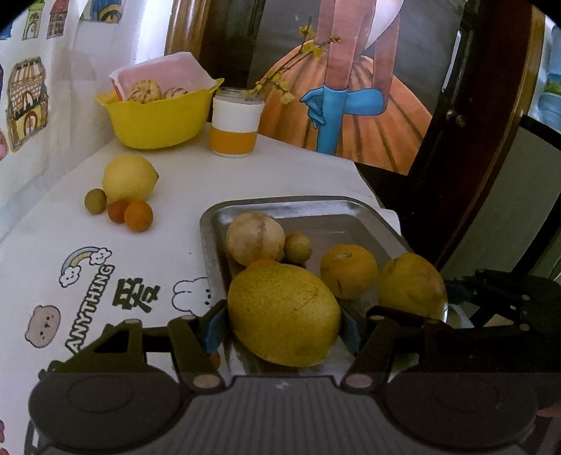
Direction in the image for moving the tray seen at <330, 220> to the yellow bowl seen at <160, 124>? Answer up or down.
up
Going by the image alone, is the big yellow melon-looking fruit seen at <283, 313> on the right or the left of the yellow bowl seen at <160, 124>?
right
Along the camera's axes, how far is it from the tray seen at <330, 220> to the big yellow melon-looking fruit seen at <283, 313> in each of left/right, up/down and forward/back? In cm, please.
left by 5.4, then down by 5.8, then back by 17.7
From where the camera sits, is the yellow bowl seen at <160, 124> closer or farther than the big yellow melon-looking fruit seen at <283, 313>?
farther
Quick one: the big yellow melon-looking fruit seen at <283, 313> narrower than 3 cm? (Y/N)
N.
